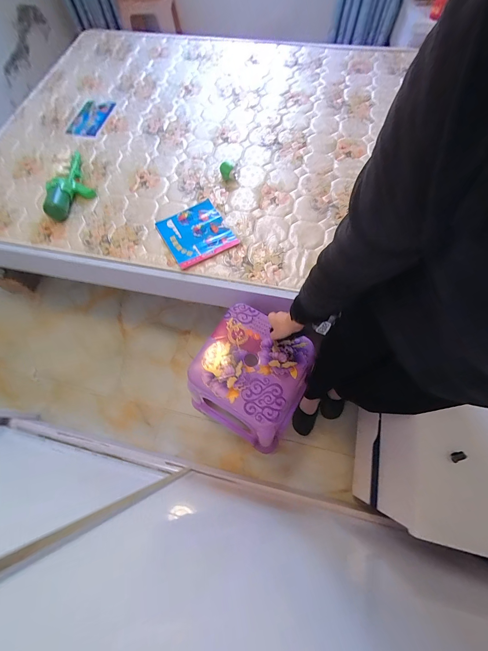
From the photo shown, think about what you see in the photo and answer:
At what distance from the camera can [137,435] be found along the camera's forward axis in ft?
3.457

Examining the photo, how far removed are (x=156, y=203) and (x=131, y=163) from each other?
0.217 metres

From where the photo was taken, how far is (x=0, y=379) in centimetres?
109.8

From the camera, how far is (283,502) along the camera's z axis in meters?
0.838

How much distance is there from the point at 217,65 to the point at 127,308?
4.314ft

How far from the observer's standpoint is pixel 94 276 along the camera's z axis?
96.6 centimetres

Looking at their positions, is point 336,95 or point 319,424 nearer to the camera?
point 319,424

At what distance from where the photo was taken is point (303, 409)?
1.029m

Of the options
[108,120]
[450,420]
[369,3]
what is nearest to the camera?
[450,420]

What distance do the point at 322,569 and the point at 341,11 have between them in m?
2.642

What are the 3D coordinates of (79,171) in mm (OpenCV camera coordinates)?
(-624, -586, 1023)

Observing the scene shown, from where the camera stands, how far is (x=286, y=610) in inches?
23.16

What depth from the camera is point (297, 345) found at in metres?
0.724

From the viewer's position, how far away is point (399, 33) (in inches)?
60.00

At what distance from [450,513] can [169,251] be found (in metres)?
1.004

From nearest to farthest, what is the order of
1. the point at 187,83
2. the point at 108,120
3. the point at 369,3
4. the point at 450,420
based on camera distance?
the point at 450,420
the point at 108,120
the point at 187,83
the point at 369,3

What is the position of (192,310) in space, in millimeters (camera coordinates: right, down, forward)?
(-232, -68, 1211)

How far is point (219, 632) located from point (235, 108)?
1.747m

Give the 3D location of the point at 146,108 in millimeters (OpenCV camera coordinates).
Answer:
(-438, -978, 1215)

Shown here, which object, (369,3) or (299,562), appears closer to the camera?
(299,562)

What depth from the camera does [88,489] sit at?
84.4cm

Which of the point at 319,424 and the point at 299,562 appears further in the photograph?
the point at 319,424

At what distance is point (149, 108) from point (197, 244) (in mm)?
818
